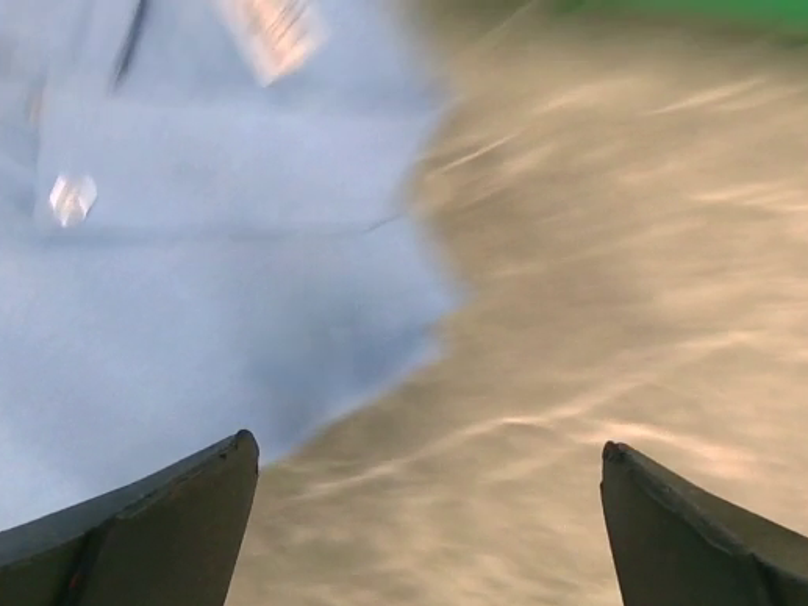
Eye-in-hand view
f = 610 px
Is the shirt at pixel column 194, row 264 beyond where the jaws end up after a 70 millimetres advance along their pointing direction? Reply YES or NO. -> YES
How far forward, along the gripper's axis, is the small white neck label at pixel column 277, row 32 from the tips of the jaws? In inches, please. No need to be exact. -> Still 6 inches.
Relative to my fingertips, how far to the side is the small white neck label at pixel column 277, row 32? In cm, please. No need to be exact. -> That's 6 centimetres to the left.
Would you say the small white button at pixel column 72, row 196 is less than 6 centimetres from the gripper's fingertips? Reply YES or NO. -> NO
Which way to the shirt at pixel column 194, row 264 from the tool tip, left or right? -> Left, judging by the image.
